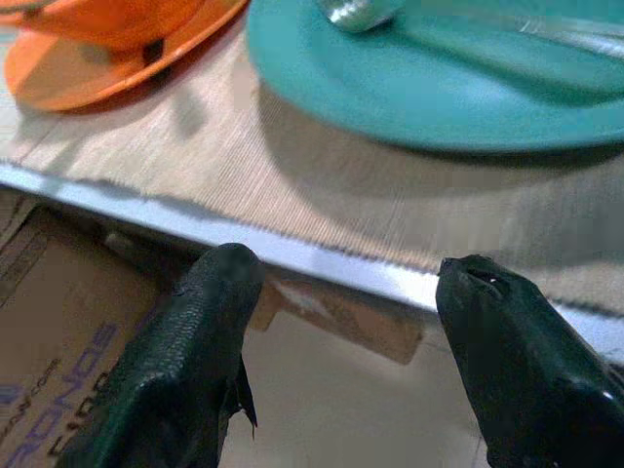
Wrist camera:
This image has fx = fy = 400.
Comparing how far the spot at pixel x=421, y=315 and the spot at pixel x=241, y=252 are from the camera, the farther is the spot at pixel x=421, y=315.
Of the two, the spot at pixel x=93, y=300 and the spot at pixel x=348, y=24, the farther is the spot at pixel x=93, y=300.
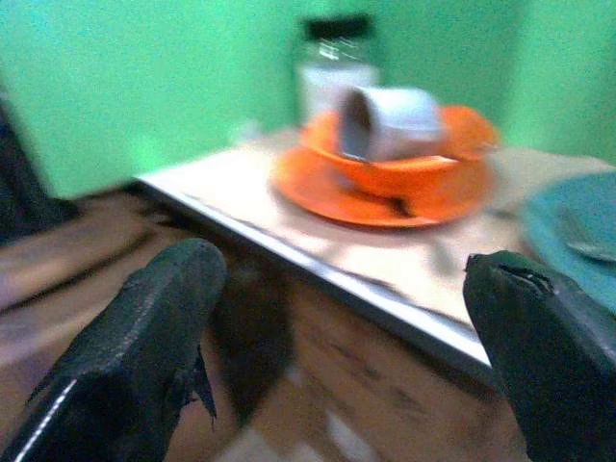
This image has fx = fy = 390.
Comparing how far the spot at pixel x=589, y=220 and the spot at pixel x=114, y=173 are from the camera, the farther is the spot at pixel x=114, y=173.
Of the two, the spot at pixel x=531, y=314 and the spot at pixel x=81, y=319, the farther is the spot at pixel x=81, y=319.
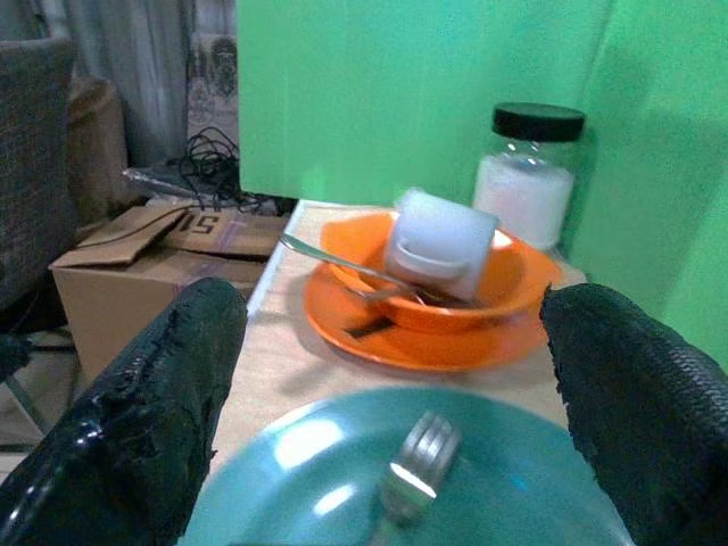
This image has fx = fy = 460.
Comparing how far the spot at pixel x=141, y=395 and the spot at pixel x=43, y=213 are from the camera, the farther is the spot at pixel x=43, y=213.
Of the two, the spot at pixel x=340, y=188 and the spot at pixel x=651, y=398, the farther is the spot at pixel x=340, y=188.
